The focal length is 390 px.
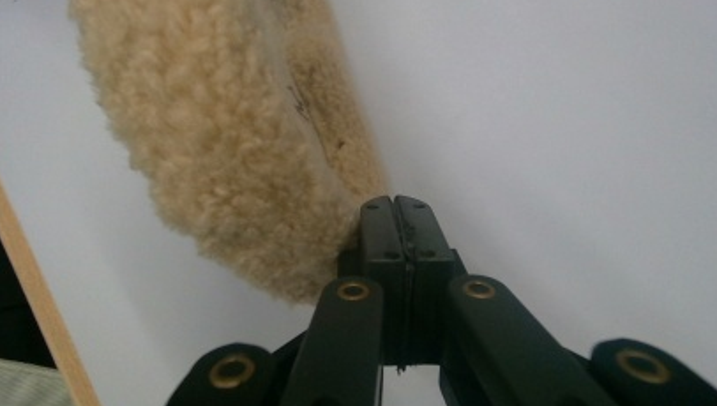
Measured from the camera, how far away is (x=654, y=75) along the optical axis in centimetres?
20.8

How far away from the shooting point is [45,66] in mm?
218

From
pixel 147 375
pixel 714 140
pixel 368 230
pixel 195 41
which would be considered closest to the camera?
pixel 195 41

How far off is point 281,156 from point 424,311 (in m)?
0.045

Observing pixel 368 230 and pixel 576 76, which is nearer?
pixel 368 230

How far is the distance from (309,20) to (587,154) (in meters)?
0.154

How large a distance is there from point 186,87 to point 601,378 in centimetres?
8.5

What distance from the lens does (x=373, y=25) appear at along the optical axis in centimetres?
22.4

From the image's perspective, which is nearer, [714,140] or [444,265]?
[444,265]

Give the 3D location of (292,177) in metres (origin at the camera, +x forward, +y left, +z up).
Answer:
(0.086, 0.015, 0.006)

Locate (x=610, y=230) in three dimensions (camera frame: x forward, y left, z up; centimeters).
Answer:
(17.7, -11.7, -1.3)

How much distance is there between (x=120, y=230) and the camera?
18.0cm

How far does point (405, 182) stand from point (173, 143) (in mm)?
126

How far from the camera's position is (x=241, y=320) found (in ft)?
0.539

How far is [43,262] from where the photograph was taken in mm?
176

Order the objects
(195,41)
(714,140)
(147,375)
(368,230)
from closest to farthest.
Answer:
(195,41) < (368,230) < (147,375) < (714,140)

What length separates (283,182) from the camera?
0.086 metres

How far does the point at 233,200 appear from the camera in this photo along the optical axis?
3.25 inches

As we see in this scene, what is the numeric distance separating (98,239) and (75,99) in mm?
86

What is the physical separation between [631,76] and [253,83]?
22.0 centimetres

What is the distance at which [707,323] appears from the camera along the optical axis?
161 mm

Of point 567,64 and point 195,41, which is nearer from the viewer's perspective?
point 195,41

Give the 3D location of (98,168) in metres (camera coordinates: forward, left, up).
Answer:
(0.193, 0.131, 0.017)
